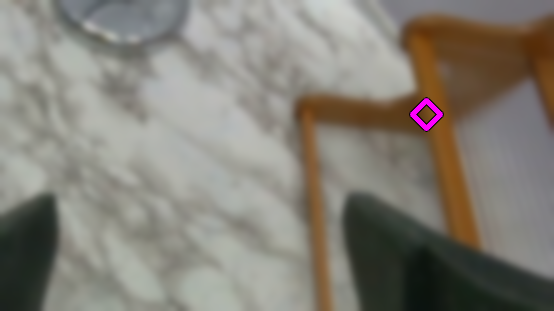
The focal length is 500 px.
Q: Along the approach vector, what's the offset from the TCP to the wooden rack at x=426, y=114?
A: 17.0 centimetres
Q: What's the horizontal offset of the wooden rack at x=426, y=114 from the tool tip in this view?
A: 16.2 centimetres to the right
